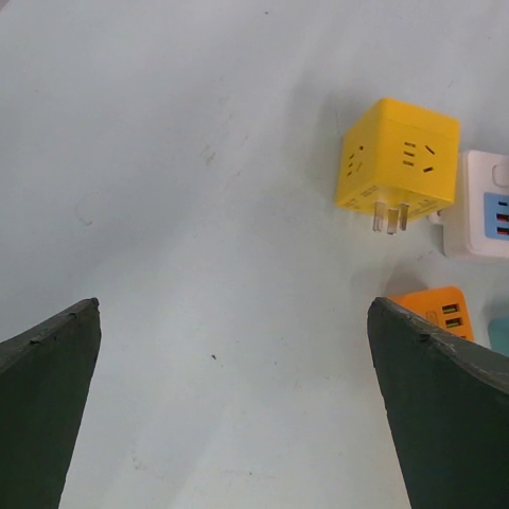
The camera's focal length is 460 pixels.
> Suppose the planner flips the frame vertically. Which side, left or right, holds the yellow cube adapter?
right
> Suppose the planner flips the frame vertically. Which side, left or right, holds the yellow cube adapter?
right
